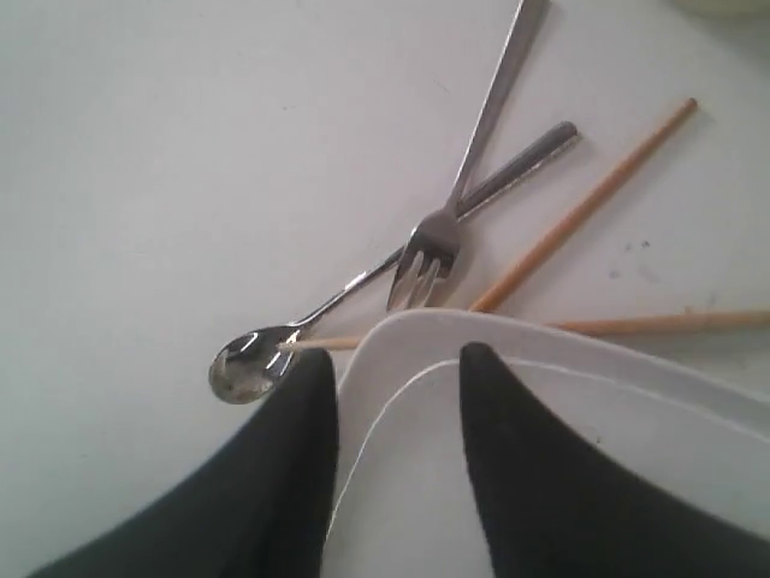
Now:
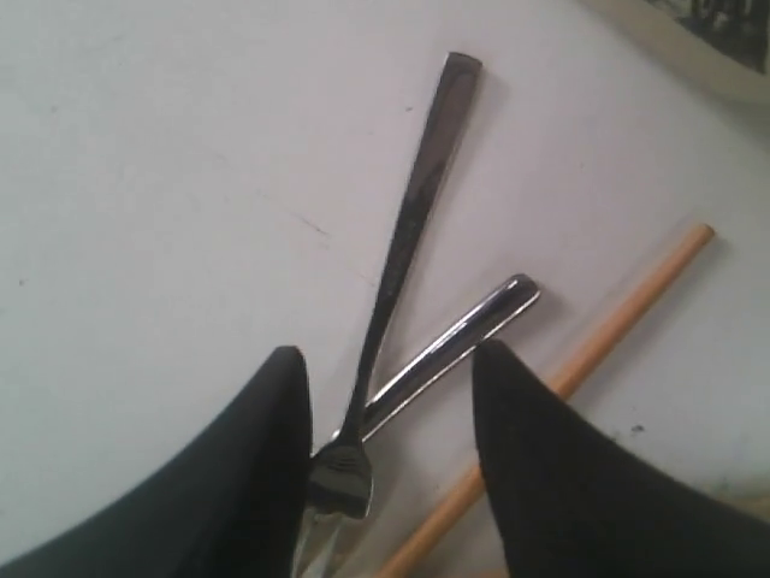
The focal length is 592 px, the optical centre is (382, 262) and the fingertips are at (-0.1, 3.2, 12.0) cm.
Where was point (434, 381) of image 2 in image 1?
[508, 188]
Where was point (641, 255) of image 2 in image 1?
[648, 118]
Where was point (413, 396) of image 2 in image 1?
[492, 197]
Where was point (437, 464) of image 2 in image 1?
[501, 253]
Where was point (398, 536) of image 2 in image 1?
[474, 296]
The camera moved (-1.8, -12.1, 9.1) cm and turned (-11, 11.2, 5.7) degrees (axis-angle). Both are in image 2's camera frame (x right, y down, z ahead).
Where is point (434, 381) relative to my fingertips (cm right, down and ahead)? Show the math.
Same point in image 1: (508, 188)
Lens distortion: small
Without the rotation = (508, 188) rotated by (11, -11.2, -5.7) degrees = (379, 64)
Shift in y = 64 - 381 = -317 px
Pixels from centre = 64 - 262 = -198 px
Depth = (focal length * move down - pixels from centre * move ahead) / shift = (592 * (-12.1) - (-198) * 9.1) / (-317) = (-7163.2 - (-1801.8)) / (-317) = -5361.4 / (-317) = 16.9 cm
Right of the camera = (x - centre x) * depth / focal length = (434 - 382) * 16.9 / 592 = 1.5 cm
Down from the camera = (y - centre y) * depth / focal length = (381 - 262) * 16.9 / 592 = 3.4 cm
From the fingertips = (right, down, depth) - fingertips = (1.5, 3.4, 16.9) - (-0.1, 3.2, 12.0) = (1.6, 0.2, 4.9) cm
Between the fingers? no
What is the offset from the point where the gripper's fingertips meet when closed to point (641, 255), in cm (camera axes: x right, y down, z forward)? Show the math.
Same point in image 1: (648, 118)
Lens distortion: small
Without the rotation = (648, 118) rotated by (11, -11.2, -5.7) degrees = (511, -17)
Shift in y = -17 - 255 = -272 px
Pixels from centre = -17 - 262 = -279 px
Depth = (focal length * move down - pixels from centre * move ahead) / shift = (592 * (-12.1) - (-279) * 9.1) / (-272) = (-7163.2 - (-2538.9)) / (-272) = -4624.3 / (-272) = 17.0 cm
Right of the camera = (x - centre x) * depth / focal length = (641 - 382) * 17.0 / 592 = 7.4 cm
Down from the camera = (y - centre y) * depth / focal length = (255 - 262) * 17.0 / 592 = -0.2 cm
From the fingertips = (right, down, depth) - fingertips = (7.4, -0.2, 17.0) - (-0.1, 3.2, 12.0) = (7.5, -3.4, 5.0) cm
Between the fingers? no
